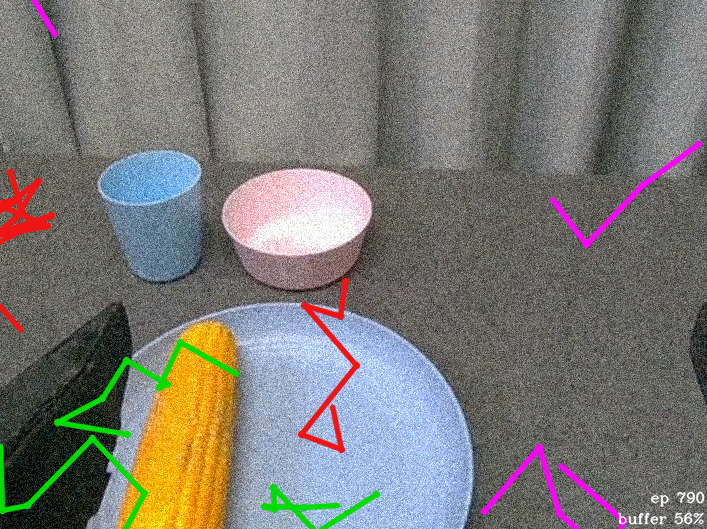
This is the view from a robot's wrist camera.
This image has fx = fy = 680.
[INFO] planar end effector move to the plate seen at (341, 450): left by 9 millimetres / down by 271 millimetres
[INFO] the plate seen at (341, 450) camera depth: 395 millimetres
